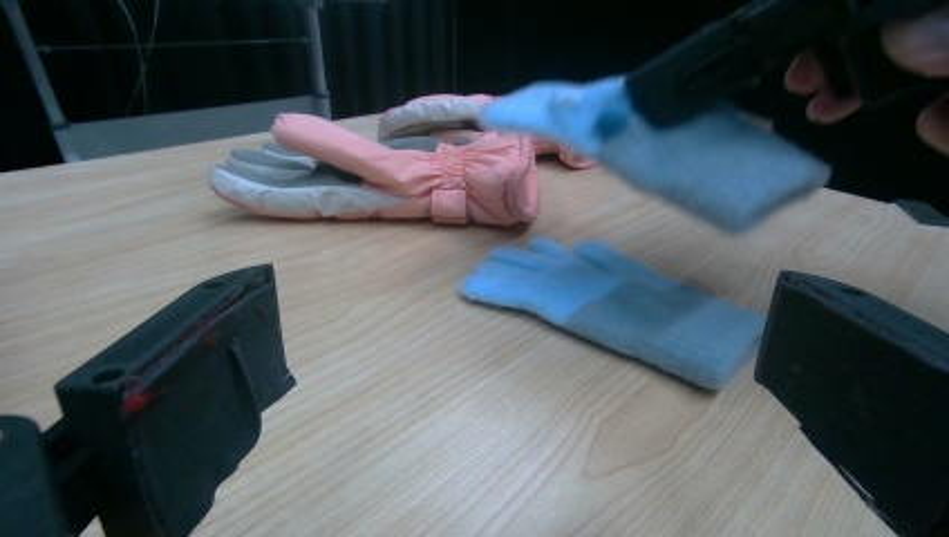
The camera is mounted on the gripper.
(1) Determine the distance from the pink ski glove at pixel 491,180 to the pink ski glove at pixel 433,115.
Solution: 157 mm
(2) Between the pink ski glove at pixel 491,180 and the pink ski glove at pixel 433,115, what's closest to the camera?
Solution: the pink ski glove at pixel 491,180
